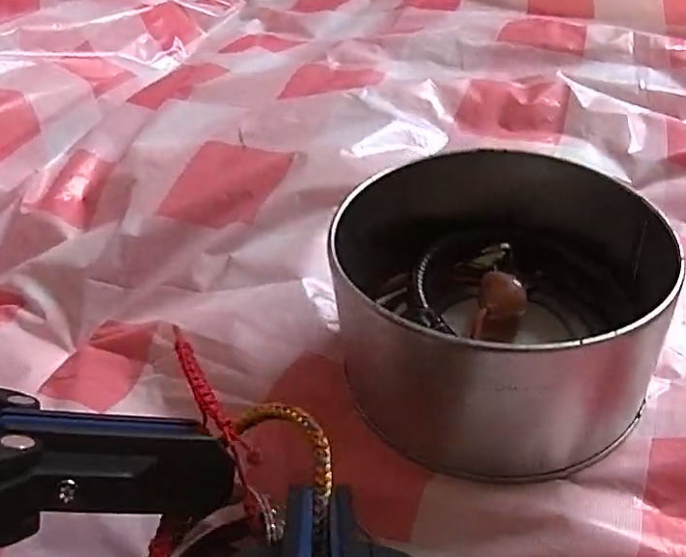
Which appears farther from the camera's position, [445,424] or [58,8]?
[58,8]

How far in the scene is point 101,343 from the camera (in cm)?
21.9

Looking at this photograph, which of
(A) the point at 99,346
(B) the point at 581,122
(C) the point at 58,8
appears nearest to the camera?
(A) the point at 99,346

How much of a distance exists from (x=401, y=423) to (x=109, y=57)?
1.289ft

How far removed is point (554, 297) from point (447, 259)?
0.128ft

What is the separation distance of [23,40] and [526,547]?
446 millimetres

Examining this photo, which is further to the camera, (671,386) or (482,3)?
(482,3)

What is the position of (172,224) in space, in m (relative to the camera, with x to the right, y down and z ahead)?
(-0.077, -0.026, 0.260)

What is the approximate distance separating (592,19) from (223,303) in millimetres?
373

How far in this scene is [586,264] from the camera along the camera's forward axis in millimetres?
190

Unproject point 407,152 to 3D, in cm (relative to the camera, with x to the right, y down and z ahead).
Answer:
(3.1, -6.0, 27.7)

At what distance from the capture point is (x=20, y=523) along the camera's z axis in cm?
8.8

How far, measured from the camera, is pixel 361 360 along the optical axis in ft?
0.526

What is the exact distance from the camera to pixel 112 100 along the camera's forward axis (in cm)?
38.9

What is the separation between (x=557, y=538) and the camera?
130mm

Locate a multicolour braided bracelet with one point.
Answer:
(324, 468)

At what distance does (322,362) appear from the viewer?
19.1 cm

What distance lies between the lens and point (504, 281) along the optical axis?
0.184 meters
